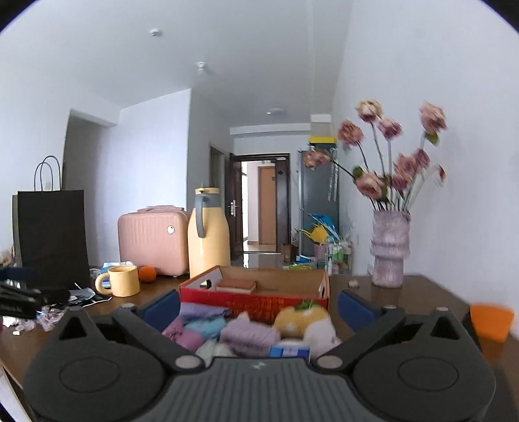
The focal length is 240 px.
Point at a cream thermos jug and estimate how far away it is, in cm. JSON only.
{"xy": [209, 234], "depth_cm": 73.9}
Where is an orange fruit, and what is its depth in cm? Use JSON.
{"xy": [148, 273], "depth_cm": 75.8}
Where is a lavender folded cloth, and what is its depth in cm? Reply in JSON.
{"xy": [204, 313], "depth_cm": 43.9}
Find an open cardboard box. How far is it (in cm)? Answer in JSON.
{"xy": [259, 300], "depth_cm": 47.8}
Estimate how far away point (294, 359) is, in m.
0.06
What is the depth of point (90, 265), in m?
3.50
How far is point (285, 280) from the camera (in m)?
0.69
